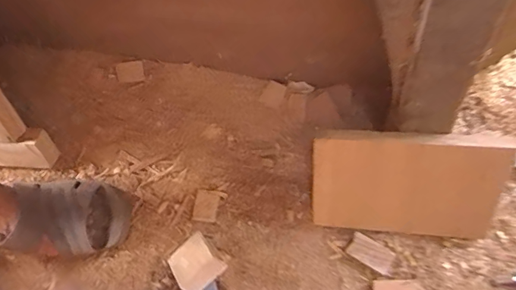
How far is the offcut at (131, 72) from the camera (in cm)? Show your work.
Edges: (115, 71), (144, 71)
Physical size ~ 5.0 cm
Size in the image = 144 - 115 = 29 px
Focal length ~ 430 px
Distance from the camera = focal length * physical size / size in the image = 430 * 5.0 / 29 = 74.1 cm
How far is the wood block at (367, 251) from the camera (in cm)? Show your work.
Edges: (349, 243), (392, 268)
Physical size ~ 6.9 cm
Size in the image = sqrt((392 - 349)**2 + (268 - 243)**2) = 50 px
Distance from the camera = focal length * physical size / size in the image = 430 * 6.9 / 50 = 59.3 cm
